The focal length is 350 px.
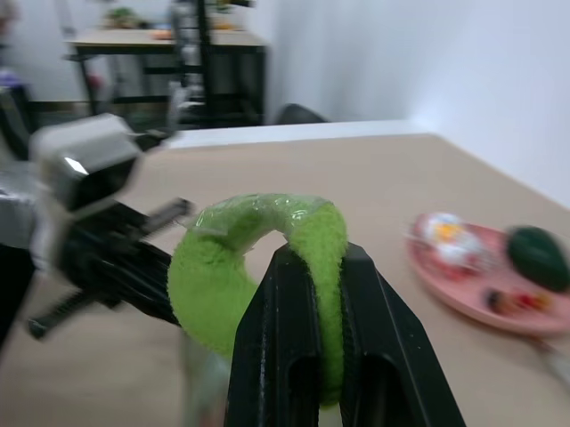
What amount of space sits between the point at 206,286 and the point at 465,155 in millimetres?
779

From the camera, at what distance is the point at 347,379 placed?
62 mm

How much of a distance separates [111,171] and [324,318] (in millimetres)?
153

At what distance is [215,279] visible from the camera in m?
0.110

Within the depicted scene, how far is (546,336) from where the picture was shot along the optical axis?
348mm

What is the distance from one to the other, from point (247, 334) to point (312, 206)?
3.6 centimetres

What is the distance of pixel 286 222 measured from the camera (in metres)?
0.091

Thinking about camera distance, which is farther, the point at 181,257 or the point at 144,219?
the point at 144,219

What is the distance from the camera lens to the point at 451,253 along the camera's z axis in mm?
405

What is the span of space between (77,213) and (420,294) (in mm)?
339

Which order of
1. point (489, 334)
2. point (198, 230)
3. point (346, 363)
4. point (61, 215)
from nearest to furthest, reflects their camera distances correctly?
point (346, 363)
point (198, 230)
point (61, 215)
point (489, 334)

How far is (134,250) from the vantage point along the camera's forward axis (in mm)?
208

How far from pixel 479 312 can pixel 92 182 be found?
0.351m

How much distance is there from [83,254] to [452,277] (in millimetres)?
371

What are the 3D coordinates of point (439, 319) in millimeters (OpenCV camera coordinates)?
(161, 109, 356)

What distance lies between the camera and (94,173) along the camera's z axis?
17.3cm

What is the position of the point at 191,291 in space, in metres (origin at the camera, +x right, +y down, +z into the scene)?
(-0.028, 0.025, 0.111)

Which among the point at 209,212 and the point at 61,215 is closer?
the point at 209,212

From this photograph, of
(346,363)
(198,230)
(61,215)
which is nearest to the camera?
(346,363)

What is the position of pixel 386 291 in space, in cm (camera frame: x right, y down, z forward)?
(2.1, 1.5, 6.9)

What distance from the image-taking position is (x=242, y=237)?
113mm

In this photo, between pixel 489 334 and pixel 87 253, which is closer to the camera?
pixel 87 253

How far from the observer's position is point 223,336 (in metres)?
0.105
